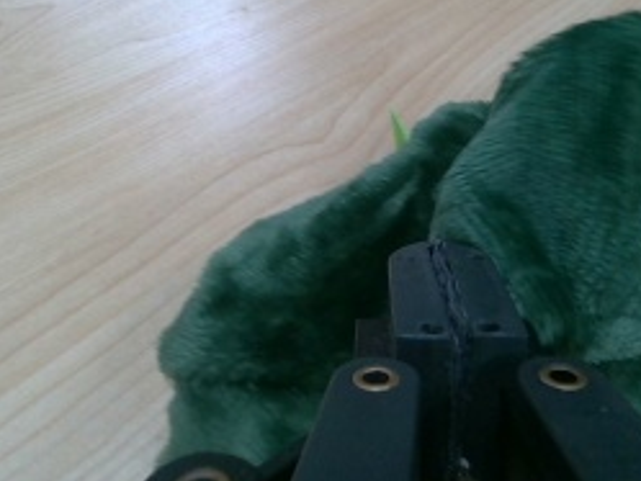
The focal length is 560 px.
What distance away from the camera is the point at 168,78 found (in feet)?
0.880

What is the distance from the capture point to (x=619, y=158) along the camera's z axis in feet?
0.371

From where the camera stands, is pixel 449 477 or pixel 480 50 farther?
pixel 480 50

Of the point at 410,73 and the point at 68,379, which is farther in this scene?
the point at 410,73

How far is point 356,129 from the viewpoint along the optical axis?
9.97 inches

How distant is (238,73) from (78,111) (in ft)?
0.238

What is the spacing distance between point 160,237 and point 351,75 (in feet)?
0.405

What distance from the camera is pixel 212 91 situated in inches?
10.43

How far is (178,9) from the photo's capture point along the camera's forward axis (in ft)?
0.983

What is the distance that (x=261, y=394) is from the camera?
0.115 m

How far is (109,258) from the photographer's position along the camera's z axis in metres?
0.211

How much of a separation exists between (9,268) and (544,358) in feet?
0.639

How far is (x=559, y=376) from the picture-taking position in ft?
0.231

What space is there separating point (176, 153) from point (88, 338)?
0.087 m

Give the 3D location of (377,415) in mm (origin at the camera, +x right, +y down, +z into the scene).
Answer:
(7, 20, 64)

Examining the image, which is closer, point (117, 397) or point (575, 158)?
point (575, 158)

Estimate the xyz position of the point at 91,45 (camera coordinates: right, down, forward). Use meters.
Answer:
(-0.109, -0.094, 0.281)

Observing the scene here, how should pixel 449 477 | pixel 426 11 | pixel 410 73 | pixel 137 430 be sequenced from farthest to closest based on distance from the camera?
1. pixel 426 11
2. pixel 410 73
3. pixel 137 430
4. pixel 449 477

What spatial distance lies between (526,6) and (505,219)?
0.267m

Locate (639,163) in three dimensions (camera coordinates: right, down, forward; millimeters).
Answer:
(67, -16, 111)

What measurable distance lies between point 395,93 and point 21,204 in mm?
166

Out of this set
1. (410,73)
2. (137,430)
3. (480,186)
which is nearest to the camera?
(480,186)

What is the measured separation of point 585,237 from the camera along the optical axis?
0.316 ft
